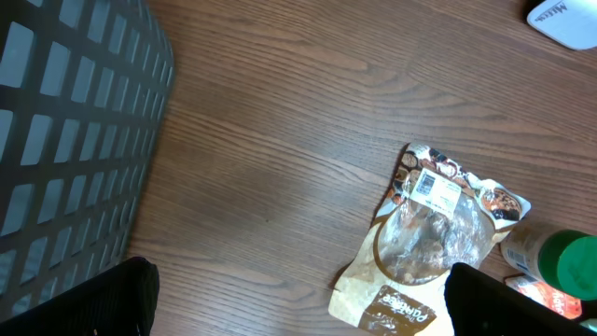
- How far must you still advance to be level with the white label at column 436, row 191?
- It's 23.0 cm.
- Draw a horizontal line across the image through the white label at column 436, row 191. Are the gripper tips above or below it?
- In the image, the gripper tips are below the white label at column 436, row 191.
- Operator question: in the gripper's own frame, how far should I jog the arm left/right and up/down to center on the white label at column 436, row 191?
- The gripper should go 15.6 cm to the right and 10.4 cm down.
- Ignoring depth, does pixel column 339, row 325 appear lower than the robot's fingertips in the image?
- Yes.
